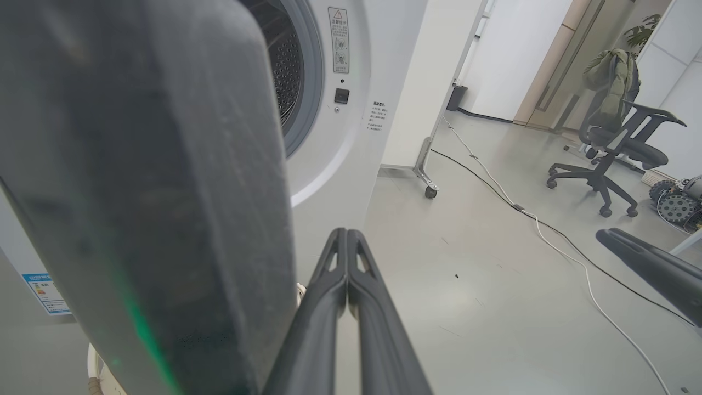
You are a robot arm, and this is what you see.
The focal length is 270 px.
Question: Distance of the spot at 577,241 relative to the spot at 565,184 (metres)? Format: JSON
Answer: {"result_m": 0.728}

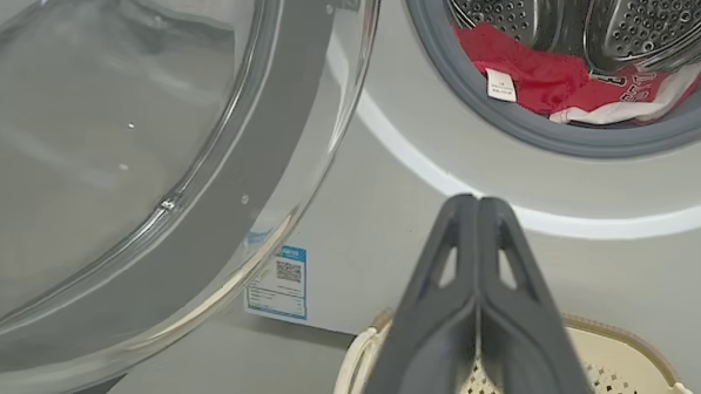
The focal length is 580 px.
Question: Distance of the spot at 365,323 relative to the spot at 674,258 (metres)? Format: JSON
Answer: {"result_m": 0.290}

